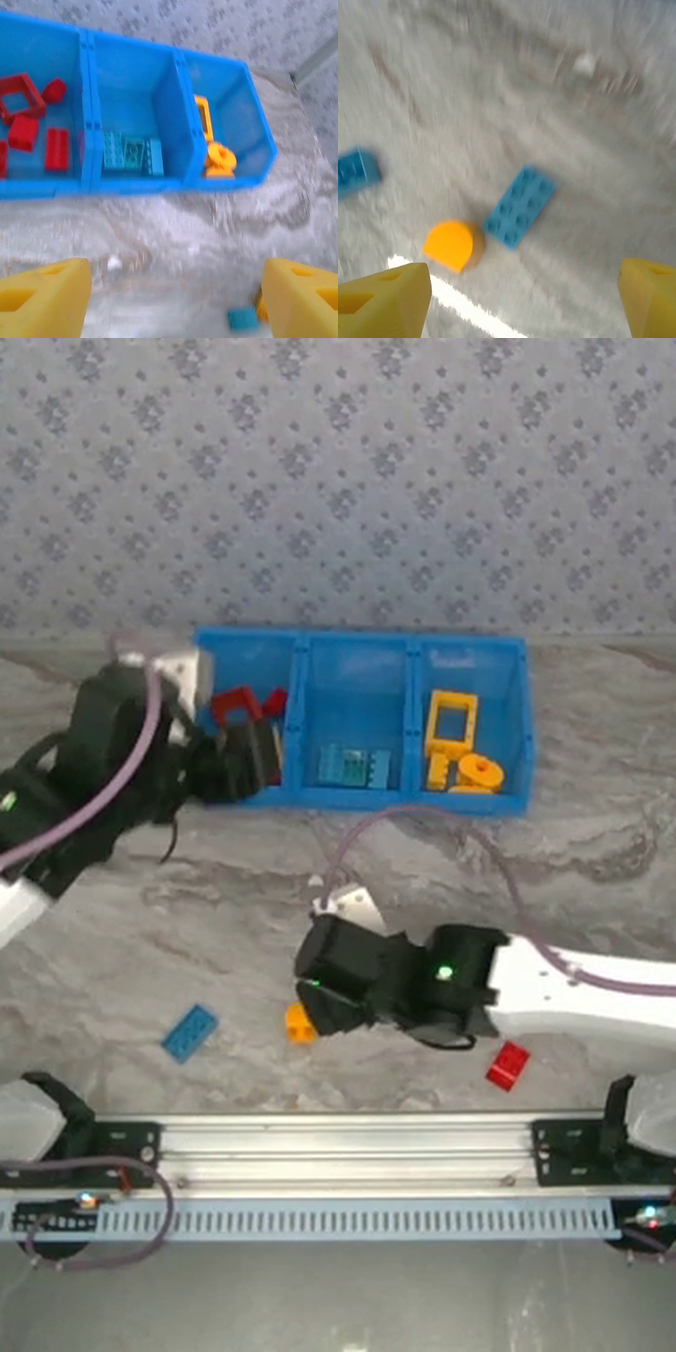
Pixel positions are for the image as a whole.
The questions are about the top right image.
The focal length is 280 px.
**Question:** Before grasping the orange brick at x=453, y=245, should you move the gripper right?
**Answer:** No

**Question:** What is the fingertip distance to the blue brick at x=520, y=206?
**Answer:** Close to 127 mm.

**Question:** How far forward until the jaws are level with the orange brick at x=453, y=245?
**Answer:** Around 80 mm to go.

